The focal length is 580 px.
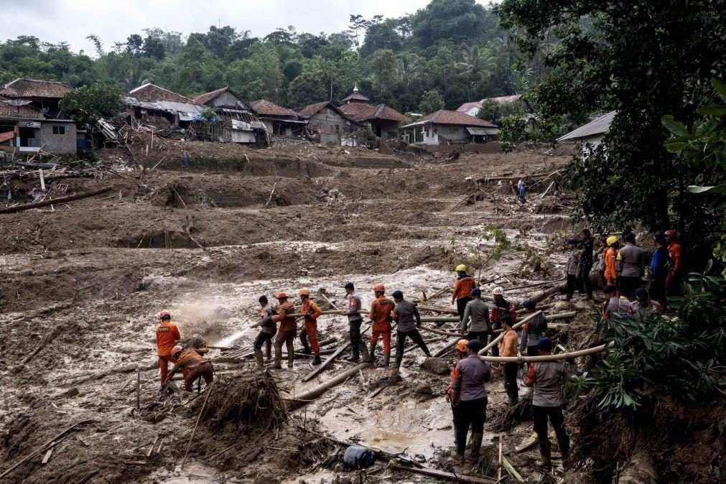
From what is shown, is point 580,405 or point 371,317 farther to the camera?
point 371,317

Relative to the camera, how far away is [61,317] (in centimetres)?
1512

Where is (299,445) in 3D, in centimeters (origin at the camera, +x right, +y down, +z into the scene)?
(-91, 293, 833)

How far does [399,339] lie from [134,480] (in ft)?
16.1

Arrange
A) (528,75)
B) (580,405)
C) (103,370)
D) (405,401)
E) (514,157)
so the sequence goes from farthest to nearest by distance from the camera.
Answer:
(528,75)
(514,157)
(103,370)
(405,401)
(580,405)

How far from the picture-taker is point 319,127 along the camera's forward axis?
155 ft

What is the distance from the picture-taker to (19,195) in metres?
25.1

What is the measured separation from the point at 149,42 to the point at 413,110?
39.5m

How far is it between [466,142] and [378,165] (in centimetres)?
1256

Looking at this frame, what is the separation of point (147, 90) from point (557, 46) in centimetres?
3493

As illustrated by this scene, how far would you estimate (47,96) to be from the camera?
111ft

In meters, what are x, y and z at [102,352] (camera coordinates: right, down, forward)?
(-5.88, 2.49, 13.06)

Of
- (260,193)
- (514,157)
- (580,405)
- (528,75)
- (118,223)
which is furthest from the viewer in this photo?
(528,75)

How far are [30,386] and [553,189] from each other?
20835mm

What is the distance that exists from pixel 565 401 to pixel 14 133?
31924 millimetres

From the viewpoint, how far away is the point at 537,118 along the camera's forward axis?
12.7m

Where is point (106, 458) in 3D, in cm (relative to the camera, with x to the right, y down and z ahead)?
(-356, 300, 803)

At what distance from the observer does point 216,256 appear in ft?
63.4

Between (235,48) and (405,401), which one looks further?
(235,48)

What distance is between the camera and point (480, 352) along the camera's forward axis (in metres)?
8.16

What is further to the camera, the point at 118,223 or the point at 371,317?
the point at 118,223

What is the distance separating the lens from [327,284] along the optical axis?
16.9 m

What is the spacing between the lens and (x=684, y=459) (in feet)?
18.7
